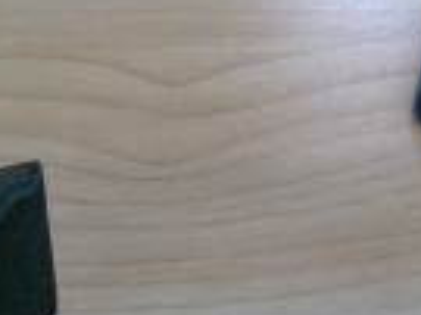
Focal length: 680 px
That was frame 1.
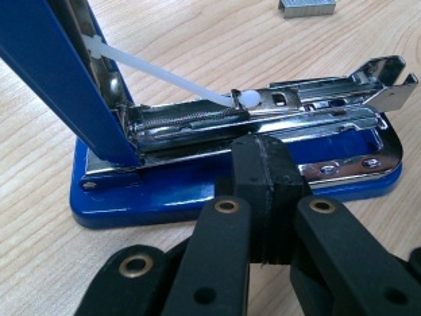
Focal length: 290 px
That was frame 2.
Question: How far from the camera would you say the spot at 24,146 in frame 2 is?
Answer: The camera is 13.6 cm from the spot at 24,146 in frame 2.

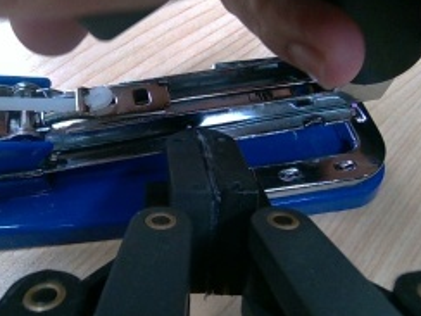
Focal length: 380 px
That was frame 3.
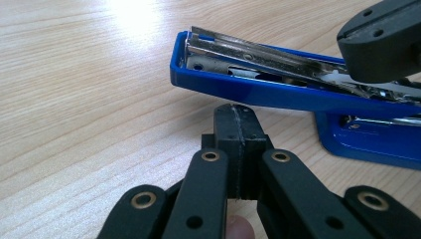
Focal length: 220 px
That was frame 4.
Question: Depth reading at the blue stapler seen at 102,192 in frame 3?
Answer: Estimated at 10.6 cm.

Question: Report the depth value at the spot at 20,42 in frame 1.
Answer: The camera is 17.6 cm from the spot at 20,42 in frame 1.

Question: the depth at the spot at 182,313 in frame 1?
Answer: About 12.5 cm.

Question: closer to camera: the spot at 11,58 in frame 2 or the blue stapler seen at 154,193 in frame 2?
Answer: the spot at 11,58 in frame 2

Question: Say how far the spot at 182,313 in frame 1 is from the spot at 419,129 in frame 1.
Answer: I get 7.1 cm.

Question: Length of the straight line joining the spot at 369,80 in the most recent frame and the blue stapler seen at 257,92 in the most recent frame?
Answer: Around 4.1 cm, point to point.

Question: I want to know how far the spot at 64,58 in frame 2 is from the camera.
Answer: I'd say 6.3 cm.

